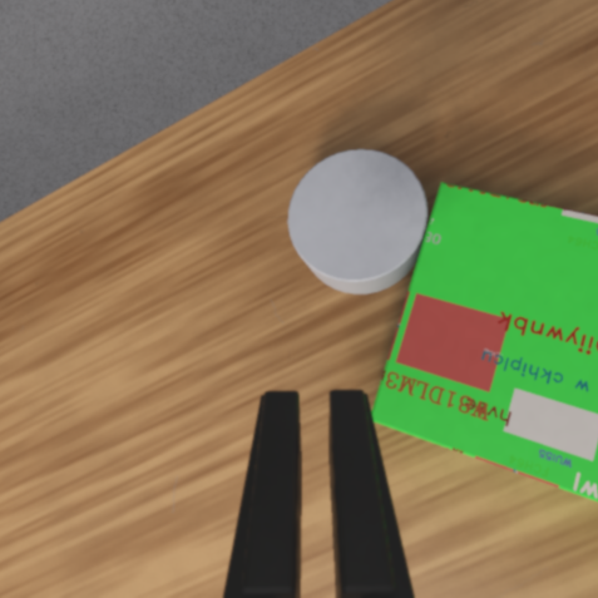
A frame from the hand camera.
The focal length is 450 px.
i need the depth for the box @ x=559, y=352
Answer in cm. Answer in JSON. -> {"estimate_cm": 15}
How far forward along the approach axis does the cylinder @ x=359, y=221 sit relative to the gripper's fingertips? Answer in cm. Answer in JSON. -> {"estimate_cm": 9}
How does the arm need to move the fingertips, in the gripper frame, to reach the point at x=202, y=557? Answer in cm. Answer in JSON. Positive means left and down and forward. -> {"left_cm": 5, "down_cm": 12, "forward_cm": 4}
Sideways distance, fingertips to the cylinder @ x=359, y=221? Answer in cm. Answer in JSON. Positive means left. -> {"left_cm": -2}
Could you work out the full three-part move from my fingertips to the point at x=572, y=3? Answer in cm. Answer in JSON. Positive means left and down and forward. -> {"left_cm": -12, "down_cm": -8, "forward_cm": 17}
